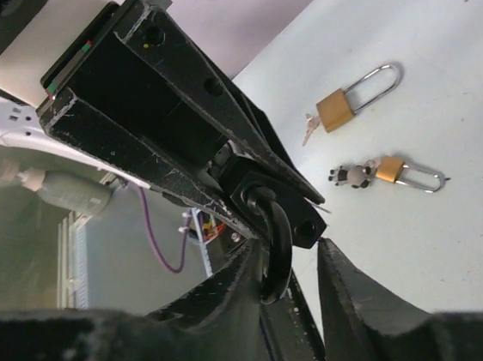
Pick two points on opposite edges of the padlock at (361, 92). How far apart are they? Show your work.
True size ≈ 12.7 cm
Edge pixels: (321, 120), (397, 69)
Apparent size = √((397 − 321)² + (120 − 69)²) = 92 px
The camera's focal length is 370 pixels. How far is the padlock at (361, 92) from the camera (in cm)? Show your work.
Distance = focal length × true size ÷ apparent size = 370 × 12.7 ÷ 92 = 51.1 cm
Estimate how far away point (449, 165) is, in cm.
42.5
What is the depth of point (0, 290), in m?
1.797
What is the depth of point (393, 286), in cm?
41.8
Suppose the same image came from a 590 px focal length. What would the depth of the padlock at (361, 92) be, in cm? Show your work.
Distance = focal length × true size ÷ apparent size = 590 × 12.7 ÷ 92 = 81.4 cm
